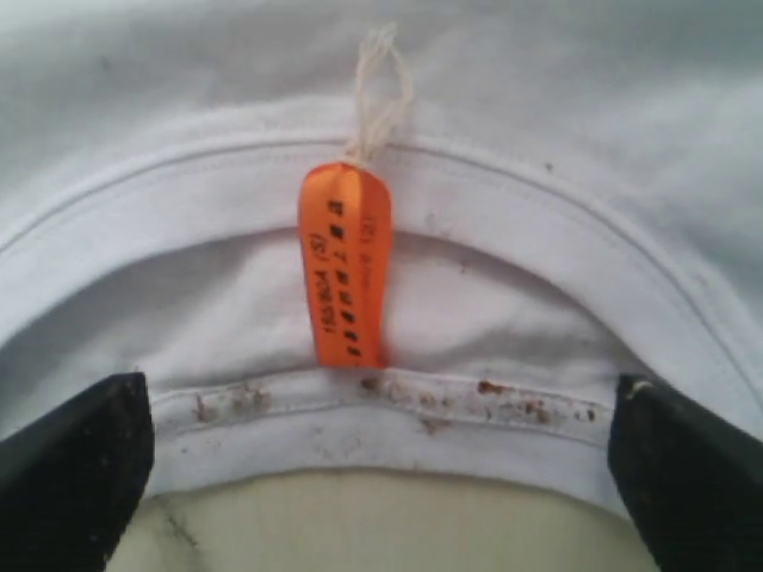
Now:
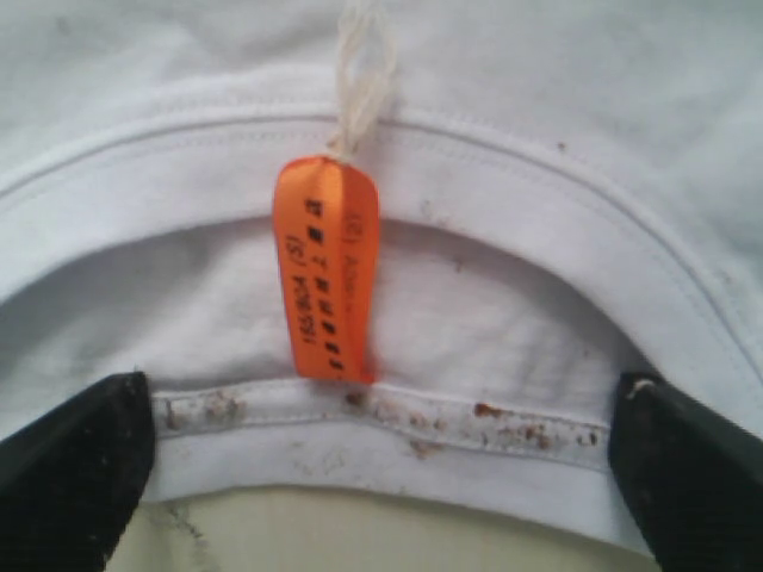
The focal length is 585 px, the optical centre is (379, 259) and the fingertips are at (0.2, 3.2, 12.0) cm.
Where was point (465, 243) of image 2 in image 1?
[465, 251]
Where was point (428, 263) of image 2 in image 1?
[434, 267]
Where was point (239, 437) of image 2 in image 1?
[264, 426]
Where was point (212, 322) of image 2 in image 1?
[239, 323]
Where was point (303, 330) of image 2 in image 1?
[324, 320]
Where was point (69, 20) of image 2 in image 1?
[110, 61]
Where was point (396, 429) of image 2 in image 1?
[408, 409]
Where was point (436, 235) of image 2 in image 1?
[440, 244]
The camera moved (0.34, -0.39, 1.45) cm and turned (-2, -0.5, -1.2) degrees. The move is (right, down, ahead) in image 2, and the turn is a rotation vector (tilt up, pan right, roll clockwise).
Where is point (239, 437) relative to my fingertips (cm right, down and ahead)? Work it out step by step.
Same point in image 1: (264, 426)
Lens distortion: small
Without the rotation = (264, 426) rotated by (2, 0.5, 1.2) degrees = (267, 402)
Parallax in y = 402 - 437 = -35 px
Pixels from centre = 402 - 259 = 143 px
Depth = (focal length * move down - pixels from centre * move ahead) / parallax = (585 * (-0.39) - 143 * 1.45) / (-35) = (-228.15 - 207.35) / (-35) = -435.5 / (-35) = 12.4 cm
Right of the camera = (x - centre x) * depth / focal length = (239 - 379) * 12.4 / 585 = -3.0 cm
Down from the camera = (y - centre y) * depth / focal length = (437 - 259) * 12.4 / 585 = 3.8 cm
Offset = (right, down, depth) - fingertips = (-3.0, 3.8, 12.4) - (0.2, 3.2, 12.0) = (-3.2, 0.6, 0.4) cm
Between the fingers? maybe
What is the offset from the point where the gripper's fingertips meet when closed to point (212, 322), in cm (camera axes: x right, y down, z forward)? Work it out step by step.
Same point in image 1: (239, 323)
Lens distortion: small
Without the rotation = (239, 323) rotated by (2, 0.5, 1.2) degrees = (244, 299)
Parallax in x = 244 - 212 = 32 px
Pixels from centre = 244 - 379 = -135 px
Depth = (focal length * move right - pixels from centre * move ahead) / parallax = (585 * 0.34 - (-135) * 1.45) / 32 = (198.9 - (-195.75)) / 32 = 394.65 / 32 = 12.3 cm
Right of the camera = (x - centre x) * depth / focal length = (212 - 379) * 12.3 / 585 = -3.5 cm
Down from the camera = (y - centre y) * depth / focal length = (322 - 259) * 12.3 / 585 = 1.3 cm
Offset = (right, down, depth) - fingertips = (-3.5, 1.3, 12.3) - (0.2, 3.2, 12.0) = (-3.7, -1.9, 0.3) cm
Between the fingers? maybe
